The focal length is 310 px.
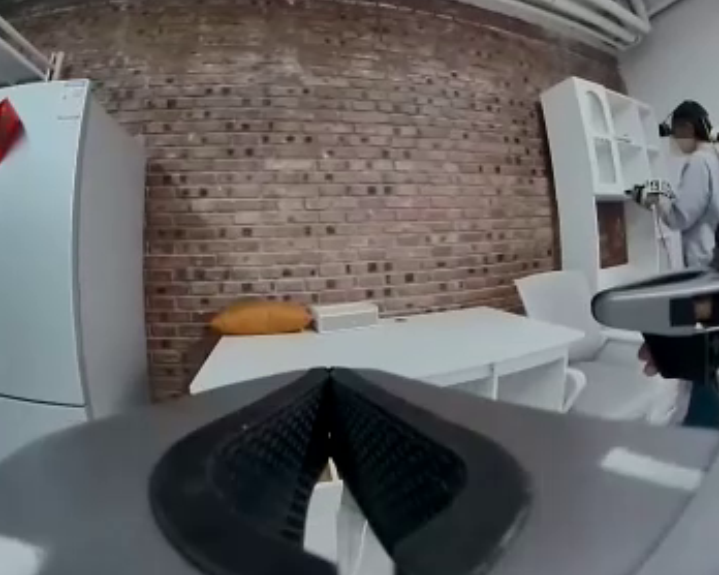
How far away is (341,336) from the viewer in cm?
119.4

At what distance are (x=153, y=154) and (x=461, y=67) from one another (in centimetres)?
172.0

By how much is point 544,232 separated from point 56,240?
2207 mm

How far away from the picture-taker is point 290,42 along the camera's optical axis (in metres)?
1.205

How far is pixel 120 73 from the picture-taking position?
38.97 inches

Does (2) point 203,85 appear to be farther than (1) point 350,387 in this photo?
Yes

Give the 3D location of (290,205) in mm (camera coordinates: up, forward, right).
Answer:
(351, 1300, -302)

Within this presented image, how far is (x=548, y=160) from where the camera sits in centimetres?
172.1

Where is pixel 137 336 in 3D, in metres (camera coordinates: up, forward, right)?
(-0.220, 1.052, -0.842)

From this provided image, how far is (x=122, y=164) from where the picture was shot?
2.721 ft

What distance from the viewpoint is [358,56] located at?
1311 millimetres

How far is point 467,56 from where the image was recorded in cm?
149.8

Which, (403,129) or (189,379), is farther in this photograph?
(403,129)

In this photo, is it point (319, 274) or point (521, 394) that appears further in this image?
point (319, 274)

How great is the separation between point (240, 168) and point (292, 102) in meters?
0.403

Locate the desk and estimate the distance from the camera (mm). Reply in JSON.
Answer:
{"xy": [379, 354], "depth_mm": 1006}

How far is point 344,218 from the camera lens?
137.5cm

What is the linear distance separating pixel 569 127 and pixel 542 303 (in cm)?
103.2
